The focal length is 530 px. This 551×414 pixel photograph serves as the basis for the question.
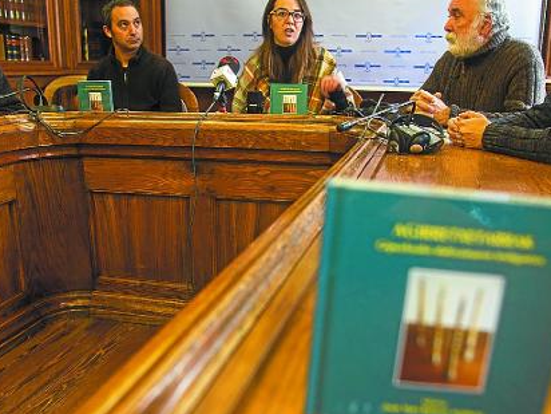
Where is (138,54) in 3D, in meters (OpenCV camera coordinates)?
(-0.71, -0.79, 2.73)

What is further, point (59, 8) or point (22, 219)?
point (59, 8)

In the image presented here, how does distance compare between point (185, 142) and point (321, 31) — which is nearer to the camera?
point (185, 142)

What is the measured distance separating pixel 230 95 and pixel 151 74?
46cm

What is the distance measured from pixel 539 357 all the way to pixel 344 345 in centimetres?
12

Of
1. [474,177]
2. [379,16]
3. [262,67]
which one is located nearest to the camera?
[474,177]

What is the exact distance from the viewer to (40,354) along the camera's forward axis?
1.72 metres

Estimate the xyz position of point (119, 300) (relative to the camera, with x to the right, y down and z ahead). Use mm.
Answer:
(-550, 328, 1928)

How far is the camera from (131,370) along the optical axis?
1.30 feet

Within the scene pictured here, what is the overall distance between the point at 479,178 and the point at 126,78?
212 cm

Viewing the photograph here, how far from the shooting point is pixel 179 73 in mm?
3701

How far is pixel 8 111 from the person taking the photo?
231 cm

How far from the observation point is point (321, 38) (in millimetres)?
3403

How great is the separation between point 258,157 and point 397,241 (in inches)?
55.2

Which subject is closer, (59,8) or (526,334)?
(526,334)

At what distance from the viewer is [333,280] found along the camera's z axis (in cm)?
34

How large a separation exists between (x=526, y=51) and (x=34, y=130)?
1881mm

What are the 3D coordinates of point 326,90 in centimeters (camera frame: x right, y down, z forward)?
(21, -48, 215)

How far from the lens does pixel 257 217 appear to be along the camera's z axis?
178cm

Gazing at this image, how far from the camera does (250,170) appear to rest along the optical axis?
174cm

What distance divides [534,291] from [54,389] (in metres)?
1.53

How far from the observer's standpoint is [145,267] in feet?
6.24

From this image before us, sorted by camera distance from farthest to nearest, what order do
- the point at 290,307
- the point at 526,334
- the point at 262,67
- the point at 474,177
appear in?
the point at 262,67, the point at 474,177, the point at 290,307, the point at 526,334
